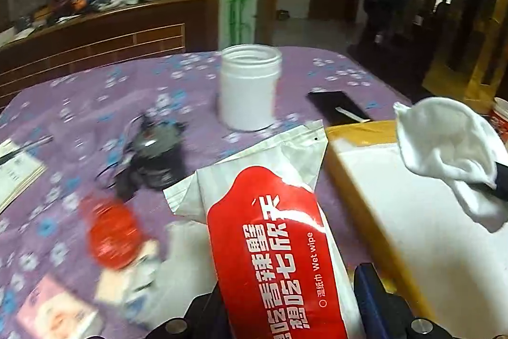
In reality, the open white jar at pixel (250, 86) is 0.08 metres wide.
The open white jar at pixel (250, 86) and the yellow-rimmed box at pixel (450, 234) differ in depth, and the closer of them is the yellow-rimmed box.
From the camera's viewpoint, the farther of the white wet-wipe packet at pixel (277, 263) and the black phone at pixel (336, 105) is the black phone.
